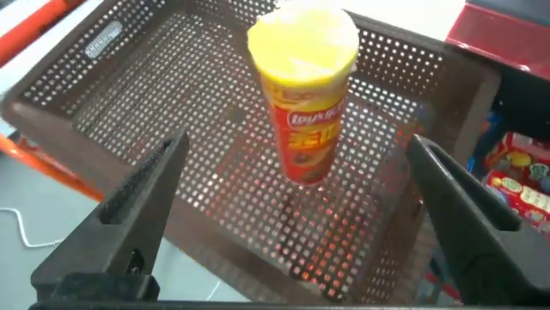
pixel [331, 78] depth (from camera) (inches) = 6.6
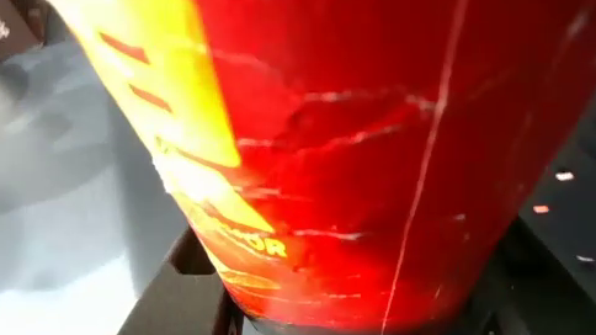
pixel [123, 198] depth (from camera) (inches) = 8.6
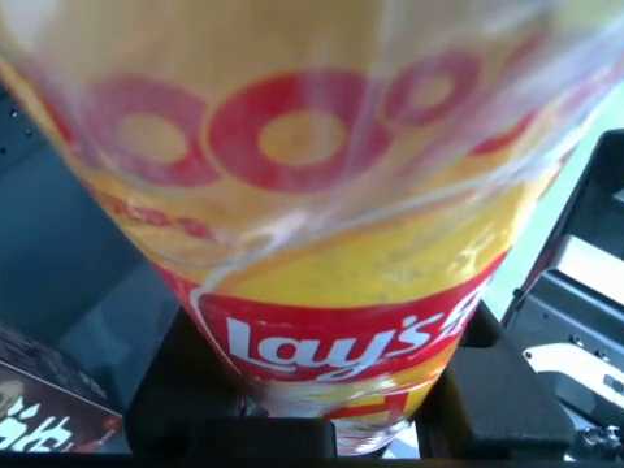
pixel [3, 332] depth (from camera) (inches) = 6.3
